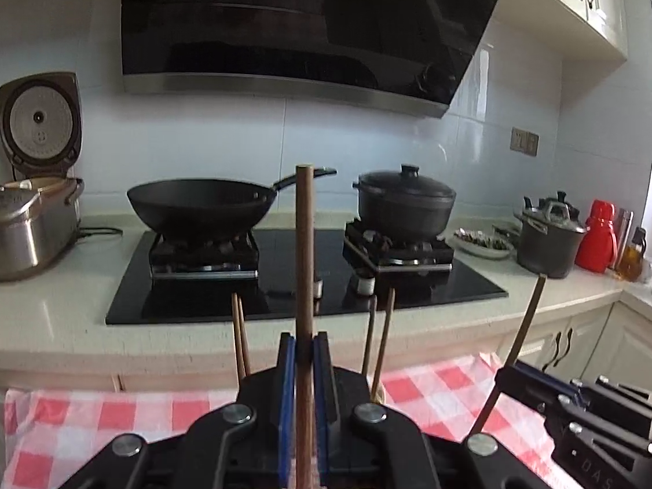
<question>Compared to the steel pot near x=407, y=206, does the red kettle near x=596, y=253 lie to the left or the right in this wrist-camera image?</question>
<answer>right</answer>
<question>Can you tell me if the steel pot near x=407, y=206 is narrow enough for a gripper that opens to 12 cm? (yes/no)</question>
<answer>No</answer>
